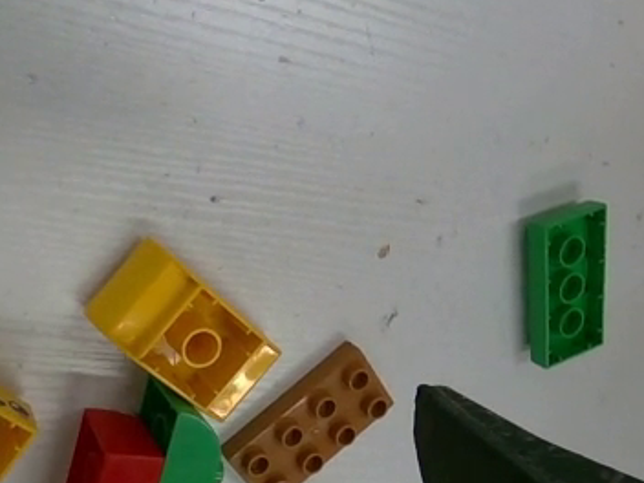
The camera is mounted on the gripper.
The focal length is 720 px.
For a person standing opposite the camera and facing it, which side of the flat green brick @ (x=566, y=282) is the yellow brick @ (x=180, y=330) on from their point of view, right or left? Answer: Right.
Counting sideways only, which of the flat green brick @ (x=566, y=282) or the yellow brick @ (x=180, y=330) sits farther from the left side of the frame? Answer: The flat green brick.
